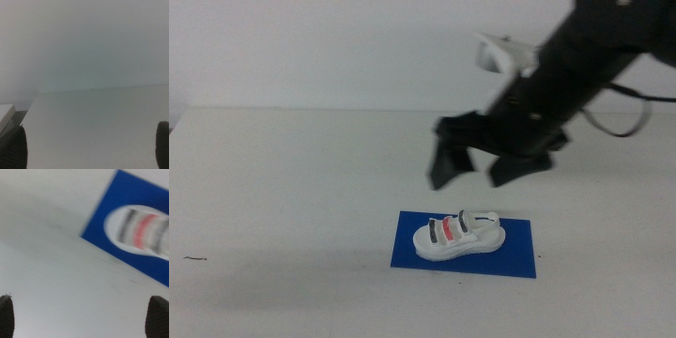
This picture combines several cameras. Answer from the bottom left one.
**Question:** what correction lines the end effector up with the shoe at <162, 235>? horizontal and vertical
Report lengths in cm. A rough figure will do.
**Answer:** Right by 9 cm and up by 1 cm

**Question:** How far should the end effector advance along its axis to be level with the shoe at <162, 235> (cm)? A rough figure will do.
**Answer:** 13 cm

